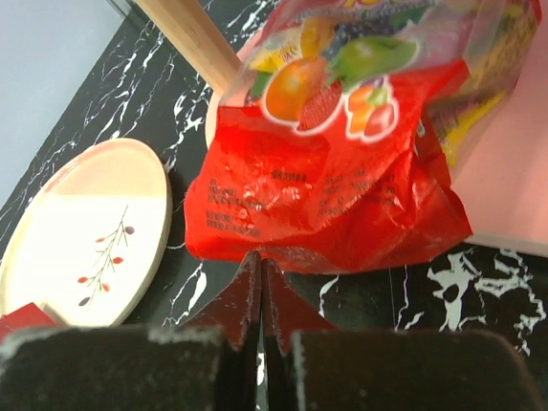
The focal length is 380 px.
Between the spot at 272,42 and the spot at 329,112, which is at greater depth? Answer: the spot at 272,42
Please compute the straight-line distance between the spot at 272,42 and the spot at 3,149. Answer: 45.5 cm
I need to know which of the spot at 452,133 and the spot at 143,204 is farther from the camera. Answer: the spot at 143,204
